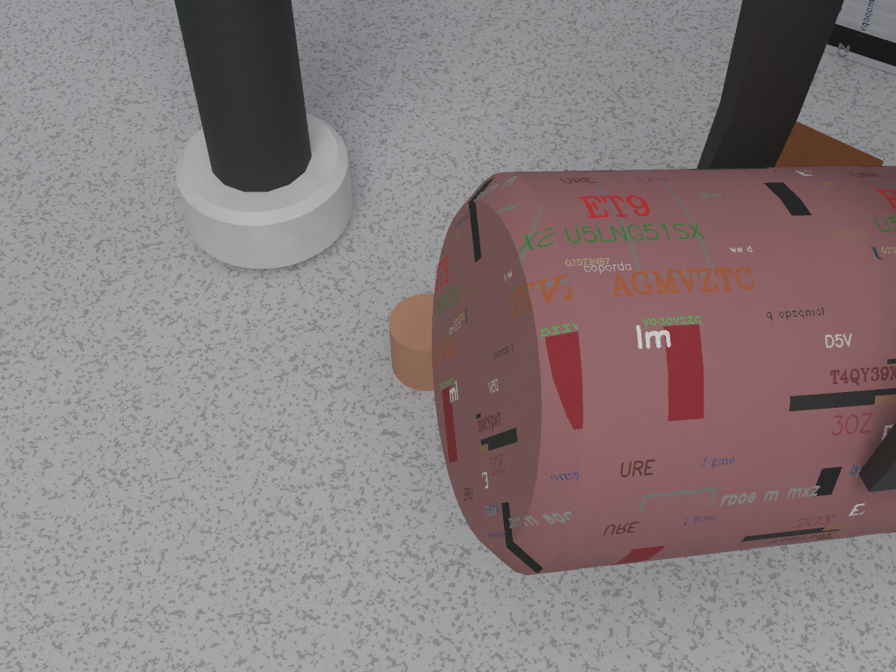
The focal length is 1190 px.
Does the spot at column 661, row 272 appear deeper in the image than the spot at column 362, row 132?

No

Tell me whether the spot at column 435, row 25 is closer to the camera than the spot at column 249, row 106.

No

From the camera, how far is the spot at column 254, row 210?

498 mm

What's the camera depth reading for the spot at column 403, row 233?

537 mm

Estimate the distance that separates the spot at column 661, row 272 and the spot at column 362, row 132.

368 mm

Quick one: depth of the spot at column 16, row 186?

558 mm

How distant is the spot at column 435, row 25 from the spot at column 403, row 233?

153 mm

